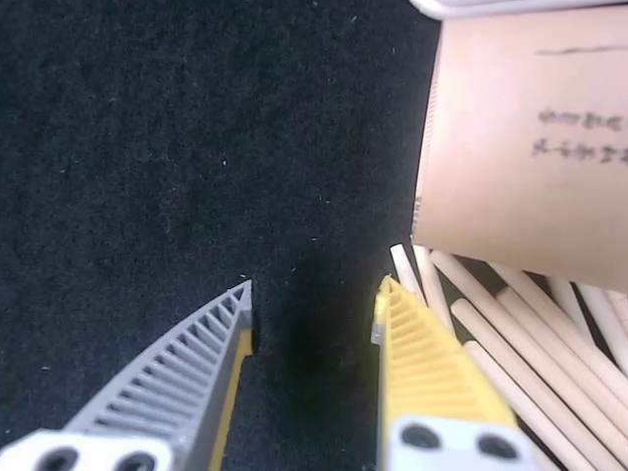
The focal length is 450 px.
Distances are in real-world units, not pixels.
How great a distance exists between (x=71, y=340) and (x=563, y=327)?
0.15 metres

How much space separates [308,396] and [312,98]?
0.10 metres

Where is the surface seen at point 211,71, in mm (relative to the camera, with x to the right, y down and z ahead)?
(-37, -59, 162)

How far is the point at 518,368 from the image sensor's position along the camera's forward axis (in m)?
0.13

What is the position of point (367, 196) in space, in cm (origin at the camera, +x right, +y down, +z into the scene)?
(1.7, -1.3, 14.8)

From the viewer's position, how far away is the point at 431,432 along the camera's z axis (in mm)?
77

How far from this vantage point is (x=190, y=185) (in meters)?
0.15

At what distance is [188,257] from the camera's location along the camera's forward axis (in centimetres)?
15.0

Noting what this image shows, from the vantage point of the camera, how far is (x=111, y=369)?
0.15 meters

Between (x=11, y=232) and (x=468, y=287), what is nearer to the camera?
(x=468, y=287)

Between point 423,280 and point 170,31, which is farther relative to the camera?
point 170,31

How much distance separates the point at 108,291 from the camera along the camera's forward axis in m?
0.15

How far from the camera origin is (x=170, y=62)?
0.540ft

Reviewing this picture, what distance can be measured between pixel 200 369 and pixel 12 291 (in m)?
0.10

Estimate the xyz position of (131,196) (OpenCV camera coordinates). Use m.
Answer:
(-0.064, -0.014, 0.157)

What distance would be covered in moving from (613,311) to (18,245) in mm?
192

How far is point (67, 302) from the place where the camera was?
0.15m

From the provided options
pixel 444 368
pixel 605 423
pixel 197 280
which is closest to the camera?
pixel 444 368

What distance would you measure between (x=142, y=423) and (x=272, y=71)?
124 mm

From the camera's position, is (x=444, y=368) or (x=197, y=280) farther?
(x=197, y=280)

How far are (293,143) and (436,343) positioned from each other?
0.273ft

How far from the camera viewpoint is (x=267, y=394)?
14.0 centimetres

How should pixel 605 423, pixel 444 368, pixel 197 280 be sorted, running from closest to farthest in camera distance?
pixel 444 368, pixel 605 423, pixel 197 280
